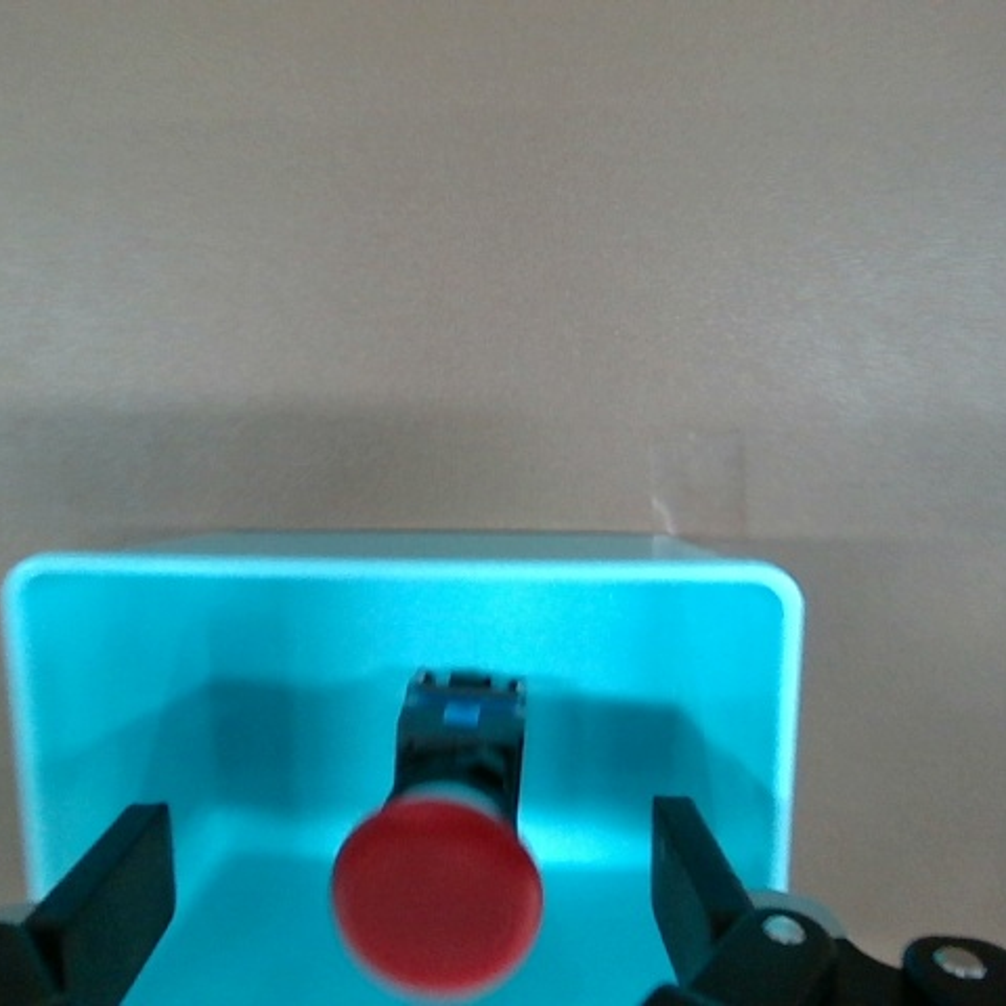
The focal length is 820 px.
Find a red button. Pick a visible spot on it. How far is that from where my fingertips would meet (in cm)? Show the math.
Where the fingertips would meet: pixel (416, 819), depth ≈ 16.4 cm
Red button: pixel (434, 885), depth ≈ 14.0 cm
Forward = object depth - fingertip depth = 14.0 - 16.4 = -2.4 cm
Right of the fingertips ≈ 0.5 cm
Down from the fingertips ≈ 0.2 cm
Straight-line distance = √(forward² + right² + down²) = √((-2.4)² + 0.5² + 0.2²) = 2.5 cm
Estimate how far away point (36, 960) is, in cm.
10.2
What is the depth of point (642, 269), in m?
0.199
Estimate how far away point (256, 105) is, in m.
0.200
